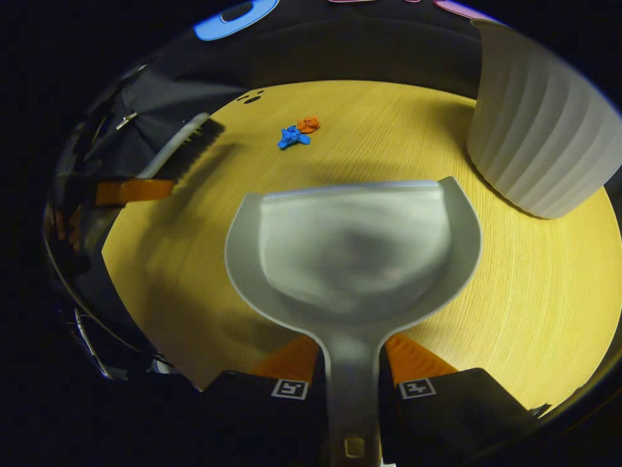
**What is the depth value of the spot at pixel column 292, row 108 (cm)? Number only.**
34.0

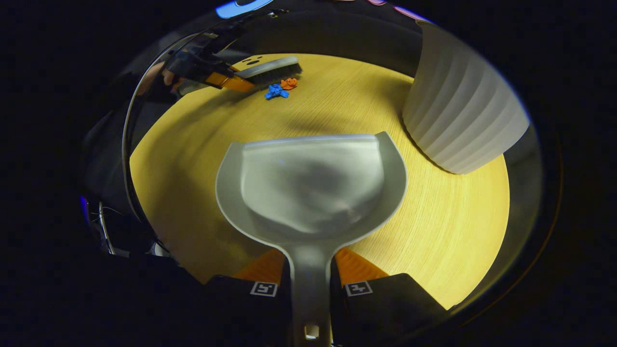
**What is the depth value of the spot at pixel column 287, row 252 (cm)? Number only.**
10.6

